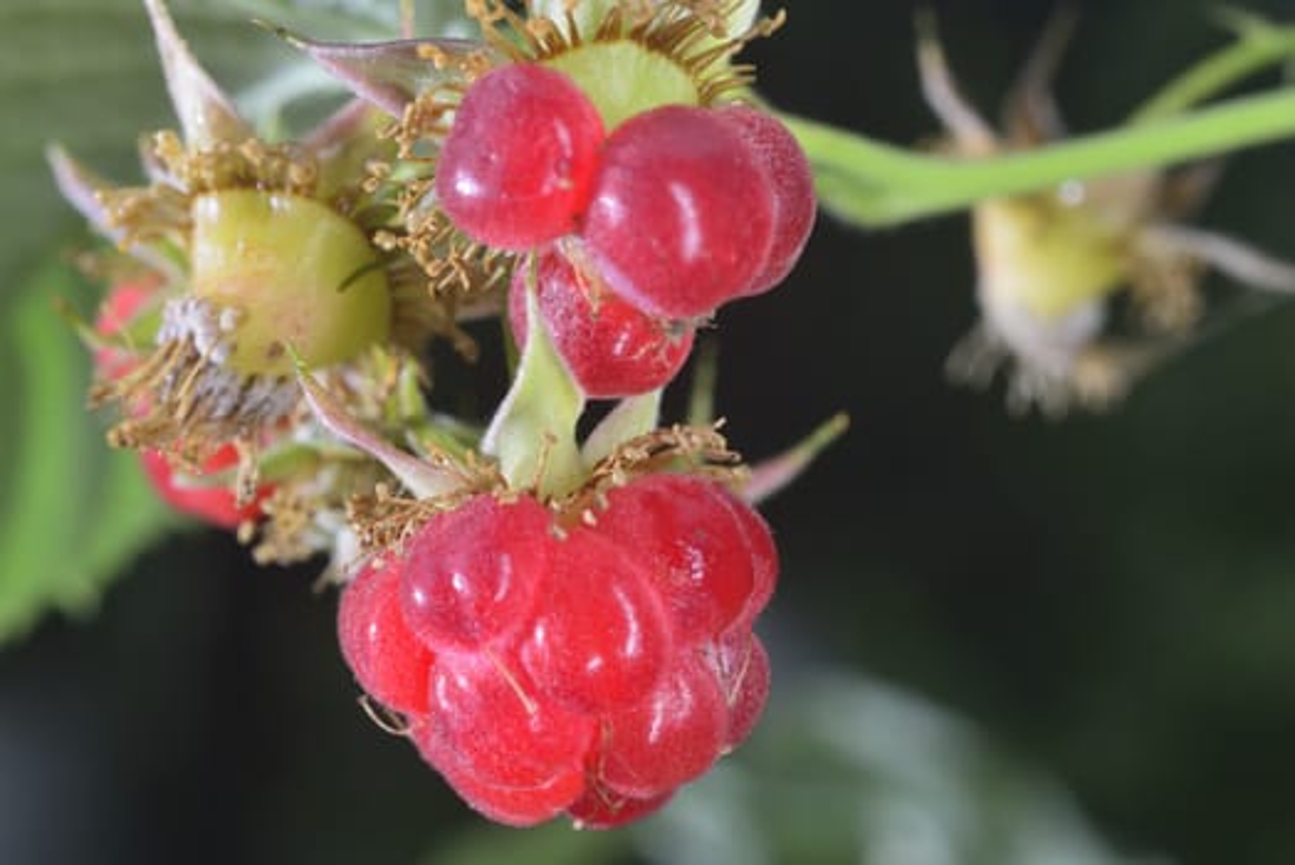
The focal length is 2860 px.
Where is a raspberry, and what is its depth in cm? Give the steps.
Pixel: (572, 648)
Edges: (359, 678), (755, 614)
Size in the image = sqrt((755 - 359)^2 + (678 - 614)^2) = 401 px
True size: about 1.2 cm
Depth = focal length * true size / size in the image = 2860 * 1.2 / 401 = 8.6 cm
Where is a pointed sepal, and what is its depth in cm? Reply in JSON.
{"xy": [394, 65], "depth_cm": 8.6}
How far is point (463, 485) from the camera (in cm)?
8.8
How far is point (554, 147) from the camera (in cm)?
8.1
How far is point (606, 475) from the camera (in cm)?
8.7
